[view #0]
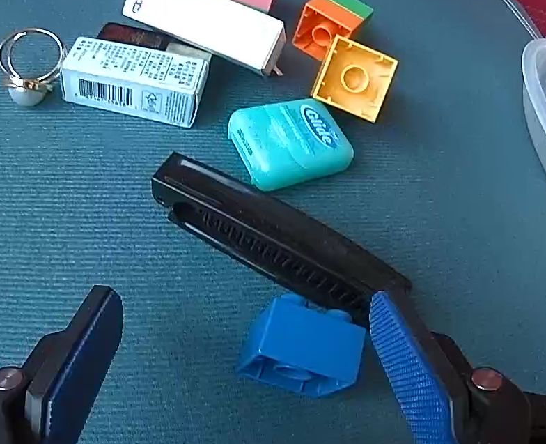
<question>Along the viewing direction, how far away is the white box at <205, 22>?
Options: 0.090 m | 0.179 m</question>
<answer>0.179 m</answer>
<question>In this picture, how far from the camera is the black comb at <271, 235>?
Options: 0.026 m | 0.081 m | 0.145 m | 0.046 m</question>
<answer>0.145 m</answer>
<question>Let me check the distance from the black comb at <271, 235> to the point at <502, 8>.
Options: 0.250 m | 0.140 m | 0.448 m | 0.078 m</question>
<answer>0.448 m</answer>
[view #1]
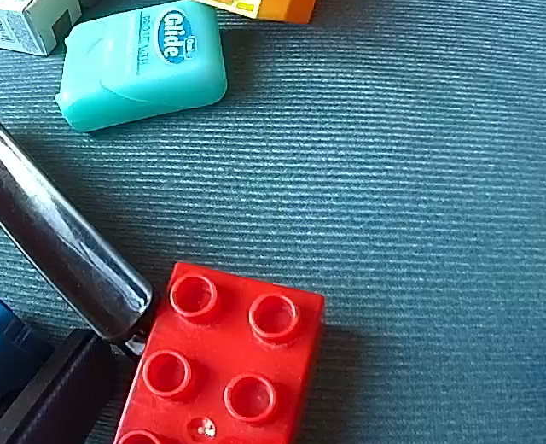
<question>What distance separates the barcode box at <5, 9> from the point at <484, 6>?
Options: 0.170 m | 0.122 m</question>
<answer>0.170 m</answer>
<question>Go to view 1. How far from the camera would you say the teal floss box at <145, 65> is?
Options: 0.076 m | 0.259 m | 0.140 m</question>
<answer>0.140 m</answer>
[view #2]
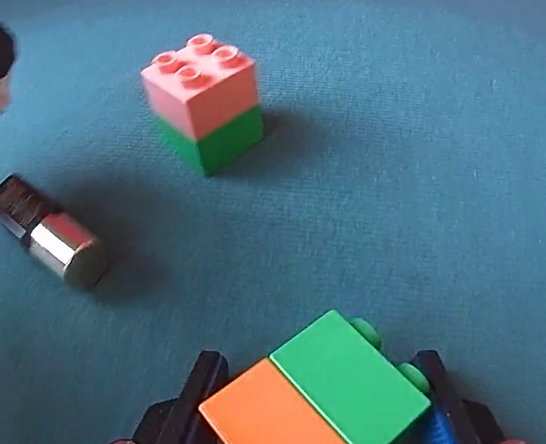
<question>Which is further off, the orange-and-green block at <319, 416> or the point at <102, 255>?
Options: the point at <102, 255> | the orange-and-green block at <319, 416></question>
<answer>the point at <102, 255></answer>
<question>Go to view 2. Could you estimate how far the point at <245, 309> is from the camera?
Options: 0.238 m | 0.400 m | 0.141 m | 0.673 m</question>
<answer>0.141 m</answer>
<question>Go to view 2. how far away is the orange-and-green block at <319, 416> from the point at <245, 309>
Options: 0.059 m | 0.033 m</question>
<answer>0.059 m</answer>
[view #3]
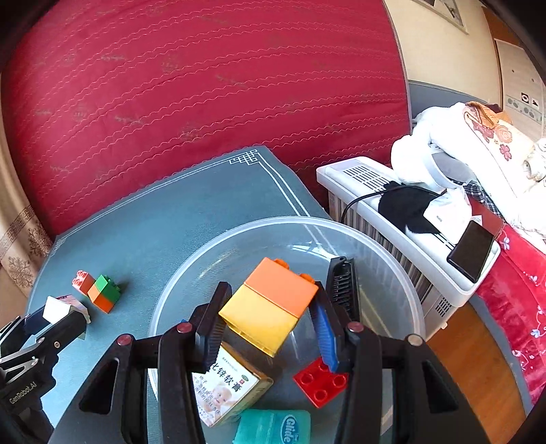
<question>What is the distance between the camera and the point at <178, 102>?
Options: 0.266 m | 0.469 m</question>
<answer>0.469 m</answer>
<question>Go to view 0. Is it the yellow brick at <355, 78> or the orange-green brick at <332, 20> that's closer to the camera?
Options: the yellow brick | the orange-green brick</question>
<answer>the yellow brick</answer>
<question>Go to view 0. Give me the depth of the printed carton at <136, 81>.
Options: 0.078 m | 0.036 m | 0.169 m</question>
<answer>0.169 m</answer>
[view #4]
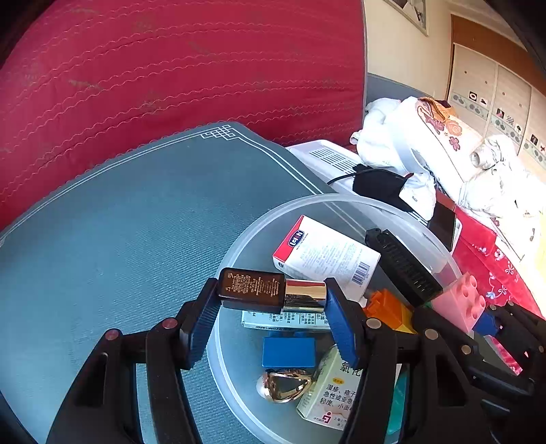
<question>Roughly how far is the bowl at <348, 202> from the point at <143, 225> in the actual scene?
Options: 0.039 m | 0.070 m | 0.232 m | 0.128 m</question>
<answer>0.232 m</answer>
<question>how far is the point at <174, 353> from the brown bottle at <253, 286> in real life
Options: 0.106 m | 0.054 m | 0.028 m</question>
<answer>0.054 m</answer>
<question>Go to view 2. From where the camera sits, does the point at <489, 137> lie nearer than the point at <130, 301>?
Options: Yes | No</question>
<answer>No</answer>
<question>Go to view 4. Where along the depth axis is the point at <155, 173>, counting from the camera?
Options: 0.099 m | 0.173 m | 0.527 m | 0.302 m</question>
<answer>0.302 m</answer>
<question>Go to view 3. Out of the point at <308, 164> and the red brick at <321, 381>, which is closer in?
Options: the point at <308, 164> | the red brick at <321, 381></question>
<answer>the red brick at <321, 381></answer>
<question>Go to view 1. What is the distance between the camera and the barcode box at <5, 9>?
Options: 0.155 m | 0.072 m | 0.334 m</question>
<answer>0.155 m</answer>
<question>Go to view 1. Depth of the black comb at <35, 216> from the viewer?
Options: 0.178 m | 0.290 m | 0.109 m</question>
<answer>0.109 m</answer>
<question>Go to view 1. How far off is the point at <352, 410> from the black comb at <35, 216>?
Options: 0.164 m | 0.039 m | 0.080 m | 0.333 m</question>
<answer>0.080 m</answer>
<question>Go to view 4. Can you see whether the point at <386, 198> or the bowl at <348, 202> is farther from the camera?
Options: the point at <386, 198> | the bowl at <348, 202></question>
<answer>the point at <386, 198></answer>
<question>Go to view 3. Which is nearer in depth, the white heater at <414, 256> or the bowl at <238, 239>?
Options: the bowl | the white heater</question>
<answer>the bowl</answer>
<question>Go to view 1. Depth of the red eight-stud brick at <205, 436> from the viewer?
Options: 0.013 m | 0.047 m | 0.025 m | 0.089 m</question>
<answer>0.089 m</answer>
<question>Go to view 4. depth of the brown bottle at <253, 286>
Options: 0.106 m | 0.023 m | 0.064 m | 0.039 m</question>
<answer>0.106 m</answer>
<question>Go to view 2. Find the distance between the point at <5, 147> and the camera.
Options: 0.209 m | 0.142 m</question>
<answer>0.209 m</answer>
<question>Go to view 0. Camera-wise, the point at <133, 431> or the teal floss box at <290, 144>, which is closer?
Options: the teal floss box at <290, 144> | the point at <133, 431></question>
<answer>the point at <133, 431></answer>
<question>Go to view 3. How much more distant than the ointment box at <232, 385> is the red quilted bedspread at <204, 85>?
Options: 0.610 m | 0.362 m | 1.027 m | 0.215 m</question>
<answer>0.362 m</answer>
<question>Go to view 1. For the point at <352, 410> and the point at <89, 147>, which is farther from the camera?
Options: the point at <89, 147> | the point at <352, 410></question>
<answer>the point at <89, 147></answer>
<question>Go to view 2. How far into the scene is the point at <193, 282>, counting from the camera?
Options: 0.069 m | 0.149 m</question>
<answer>0.149 m</answer>
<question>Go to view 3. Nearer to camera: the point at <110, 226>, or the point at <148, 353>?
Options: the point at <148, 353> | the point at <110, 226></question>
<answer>the point at <148, 353></answer>
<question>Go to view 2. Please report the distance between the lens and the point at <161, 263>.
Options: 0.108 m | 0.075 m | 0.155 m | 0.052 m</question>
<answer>0.155 m</answer>
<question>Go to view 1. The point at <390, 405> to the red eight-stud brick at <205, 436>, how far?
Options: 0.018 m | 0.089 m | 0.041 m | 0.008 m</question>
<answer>0.041 m</answer>
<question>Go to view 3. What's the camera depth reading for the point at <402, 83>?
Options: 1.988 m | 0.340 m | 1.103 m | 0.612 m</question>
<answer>0.612 m</answer>
